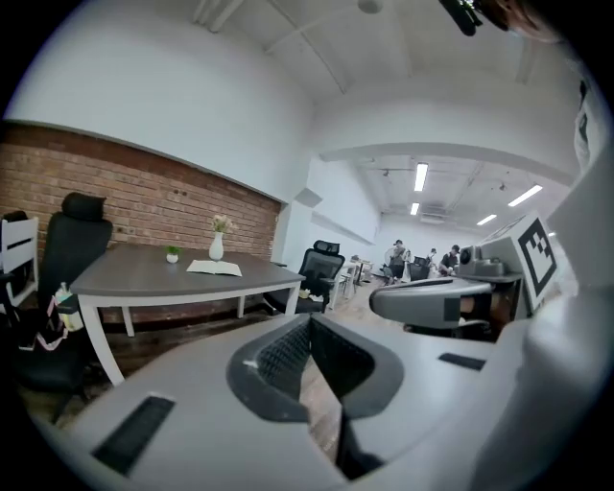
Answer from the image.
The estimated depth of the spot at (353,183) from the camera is 3.36 meters.
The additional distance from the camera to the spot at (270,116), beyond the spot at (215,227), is 0.29 meters.
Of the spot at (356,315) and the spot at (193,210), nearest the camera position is the spot at (193,210).
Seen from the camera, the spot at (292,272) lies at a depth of 1.13 meters.
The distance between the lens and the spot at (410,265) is 2.80 meters.
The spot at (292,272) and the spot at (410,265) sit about 2.90 meters from each other.
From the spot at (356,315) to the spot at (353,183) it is 2.96 meters.
